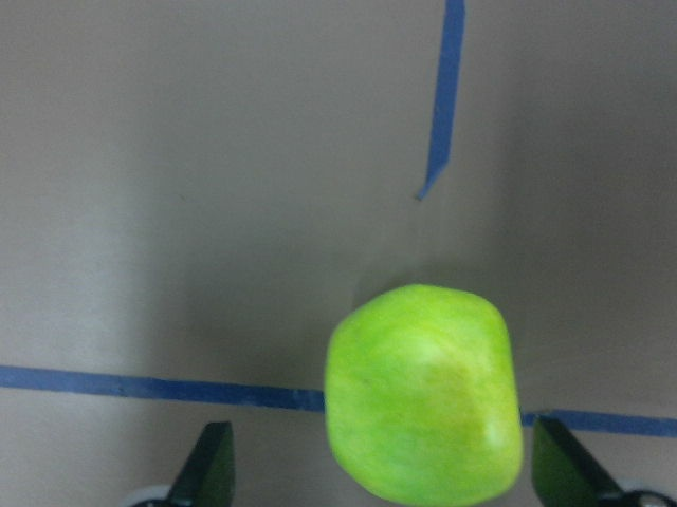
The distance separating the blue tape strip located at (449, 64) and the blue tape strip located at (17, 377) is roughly 25 centimeters.
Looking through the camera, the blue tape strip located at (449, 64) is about 23 centimeters away.
